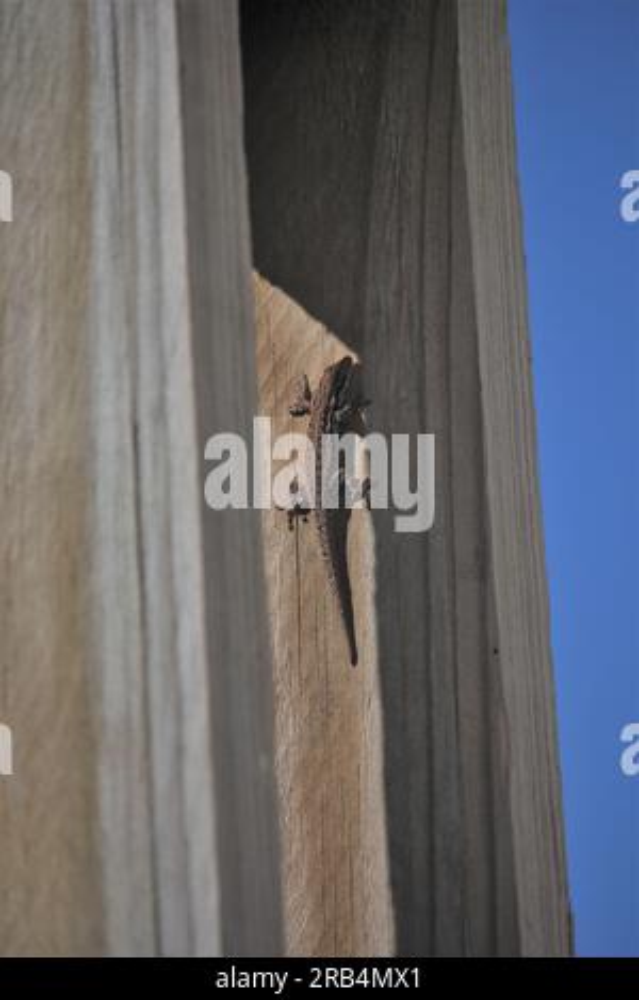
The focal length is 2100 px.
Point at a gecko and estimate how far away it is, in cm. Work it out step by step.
Position in the image: (333, 522)
Edge pixels: (329, 367), (352, 664)
Apparent size = √((352 - 329)² + (664 - 367)²) = 298 px
Physical size ≈ 12.0 cm
Distance = focal length · physical size / apparent size = 2100 · 12.0 / 298 = 84.6 cm
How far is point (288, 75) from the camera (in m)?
0.875
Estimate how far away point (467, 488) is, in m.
0.797
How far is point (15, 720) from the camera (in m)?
0.685
